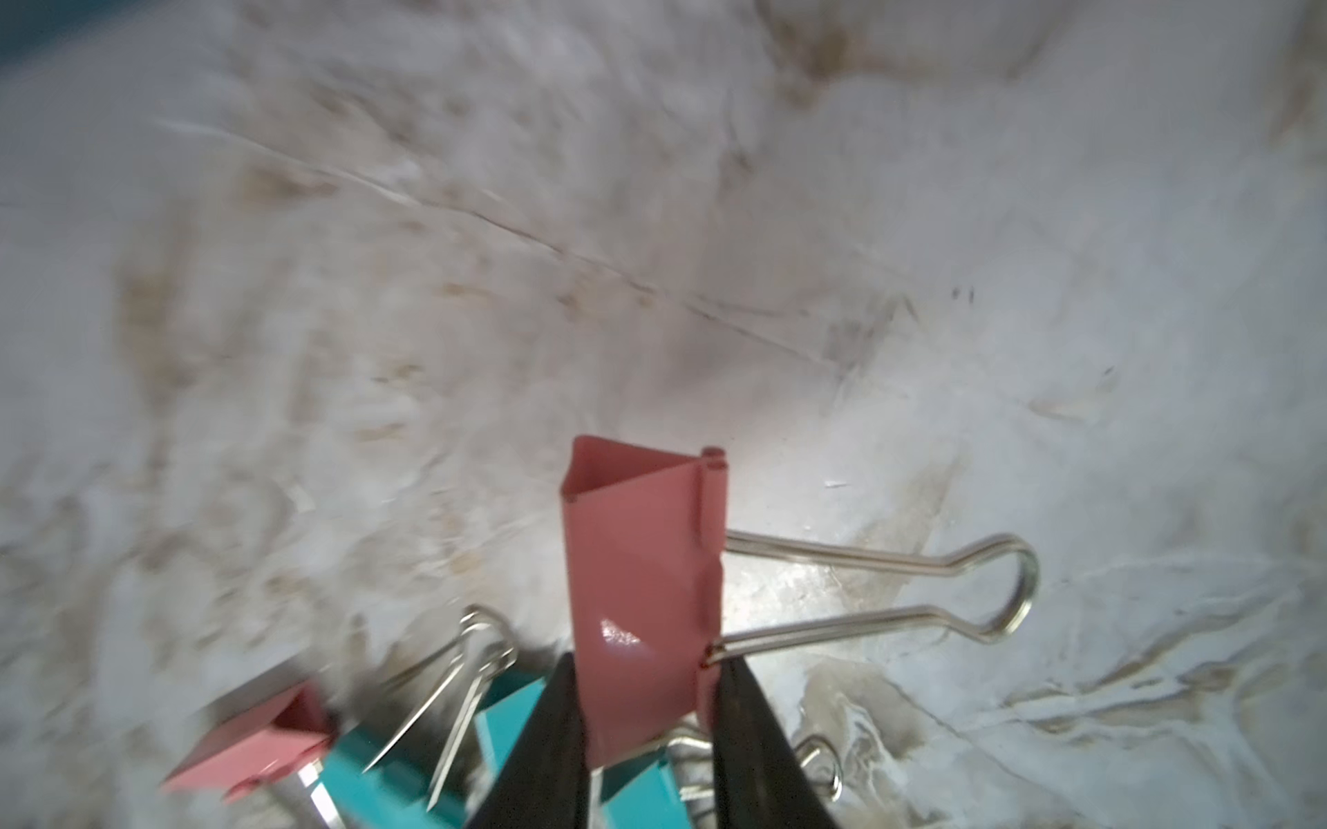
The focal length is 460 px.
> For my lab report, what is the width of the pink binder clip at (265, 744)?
~2.6cm.
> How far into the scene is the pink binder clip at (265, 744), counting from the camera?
~16.2cm.
